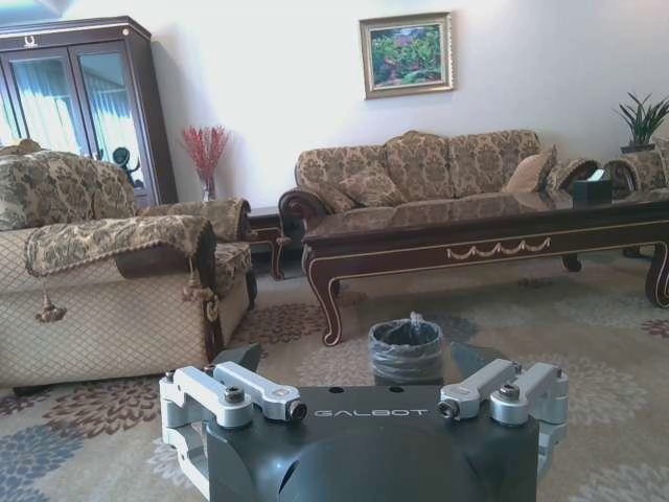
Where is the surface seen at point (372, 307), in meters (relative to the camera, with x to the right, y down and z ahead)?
(0.202, 0.284, 2.302)

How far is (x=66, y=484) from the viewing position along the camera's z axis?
1.135m

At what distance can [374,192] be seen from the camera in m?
3.209

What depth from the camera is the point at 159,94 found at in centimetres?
356.1

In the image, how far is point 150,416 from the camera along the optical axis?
1436 mm

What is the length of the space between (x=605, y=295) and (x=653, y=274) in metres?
0.278

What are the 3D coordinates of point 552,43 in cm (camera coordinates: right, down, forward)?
(188.6, -186.5, 356.4)

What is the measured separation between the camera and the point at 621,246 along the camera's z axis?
5.707ft

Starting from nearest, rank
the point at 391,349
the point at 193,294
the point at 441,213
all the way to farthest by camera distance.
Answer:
1. the point at 391,349
2. the point at 193,294
3. the point at 441,213

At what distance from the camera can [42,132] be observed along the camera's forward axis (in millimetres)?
3286

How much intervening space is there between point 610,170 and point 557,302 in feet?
4.188

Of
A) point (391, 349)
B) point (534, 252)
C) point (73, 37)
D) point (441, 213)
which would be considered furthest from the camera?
point (73, 37)

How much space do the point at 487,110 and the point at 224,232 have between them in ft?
8.832

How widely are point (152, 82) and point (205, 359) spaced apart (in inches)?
110.59

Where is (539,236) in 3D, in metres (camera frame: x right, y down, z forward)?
(0.887, -0.088, 1.788)

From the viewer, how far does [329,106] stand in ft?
11.957

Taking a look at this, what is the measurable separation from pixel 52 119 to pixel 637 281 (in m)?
4.248

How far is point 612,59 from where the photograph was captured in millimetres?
3587

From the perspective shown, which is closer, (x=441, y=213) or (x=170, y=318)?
(x=170, y=318)

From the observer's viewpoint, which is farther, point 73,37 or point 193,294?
point 73,37

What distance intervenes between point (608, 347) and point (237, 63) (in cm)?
341.4

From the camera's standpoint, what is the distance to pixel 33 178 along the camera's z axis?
1.588 meters
